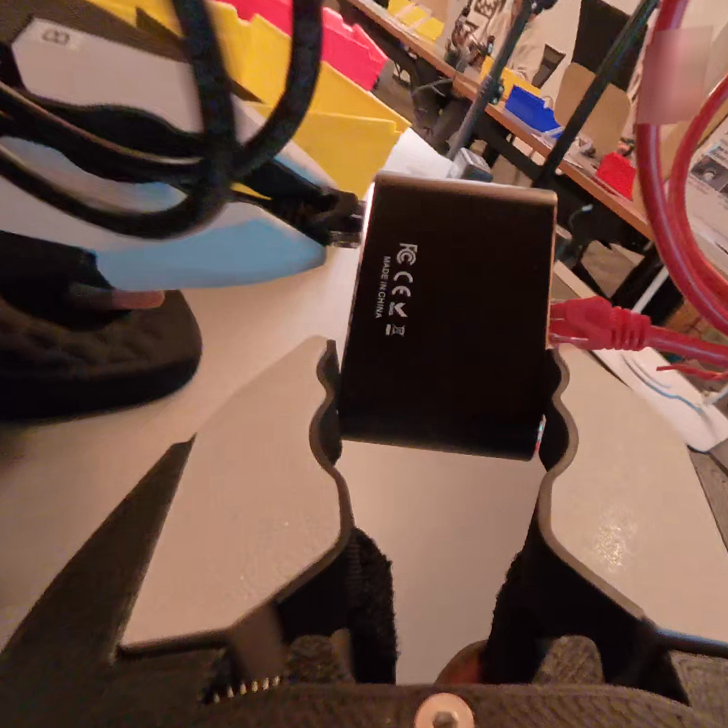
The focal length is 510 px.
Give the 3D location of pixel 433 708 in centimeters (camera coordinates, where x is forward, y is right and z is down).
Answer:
(5.0, 0.8, 3.5)

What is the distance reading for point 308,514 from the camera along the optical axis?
79mm

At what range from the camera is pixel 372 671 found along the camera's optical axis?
0.207 metres

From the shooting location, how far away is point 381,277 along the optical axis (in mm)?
129

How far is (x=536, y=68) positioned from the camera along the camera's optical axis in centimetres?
304.2

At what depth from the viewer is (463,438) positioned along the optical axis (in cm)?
12.0

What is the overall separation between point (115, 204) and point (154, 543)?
0.092 m

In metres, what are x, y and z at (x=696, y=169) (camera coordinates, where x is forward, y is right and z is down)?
(0.511, 0.369, -0.213)

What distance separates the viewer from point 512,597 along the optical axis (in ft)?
0.832

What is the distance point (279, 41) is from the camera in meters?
0.564

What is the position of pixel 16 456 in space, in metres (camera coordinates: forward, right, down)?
(0.229, -0.136, 0.038)

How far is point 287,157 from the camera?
148mm

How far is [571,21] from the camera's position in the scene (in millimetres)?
4623
